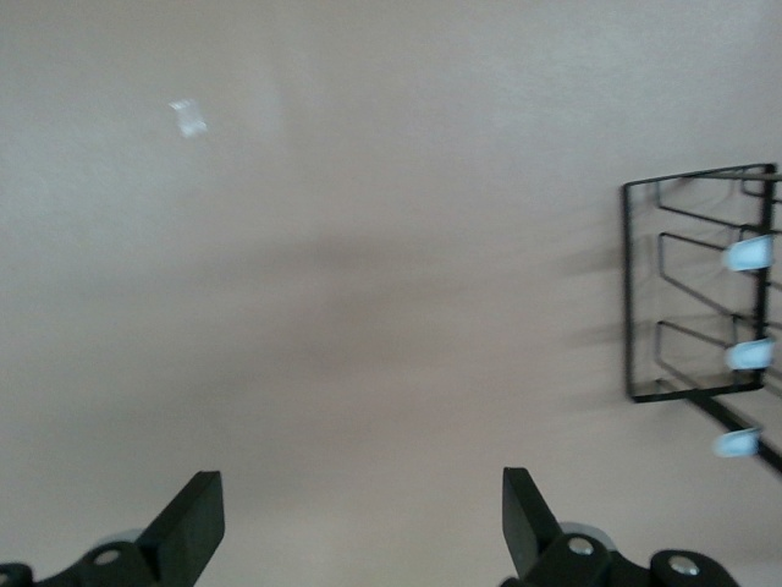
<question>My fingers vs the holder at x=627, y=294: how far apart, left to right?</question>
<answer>I'd say 24.1 centimetres to the right.</answer>
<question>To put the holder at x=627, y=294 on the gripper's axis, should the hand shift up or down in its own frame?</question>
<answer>Shift up.</answer>
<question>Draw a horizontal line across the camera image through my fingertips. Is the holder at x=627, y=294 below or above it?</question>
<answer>The holder at x=627, y=294 appears above the fingertips in the camera image.</answer>
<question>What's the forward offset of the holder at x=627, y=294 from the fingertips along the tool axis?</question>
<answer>About 30.9 centimetres along the axis.</answer>
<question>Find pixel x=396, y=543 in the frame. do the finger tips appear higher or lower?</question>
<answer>In the frame, the finger tips appear higher than pixel x=396, y=543.</answer>
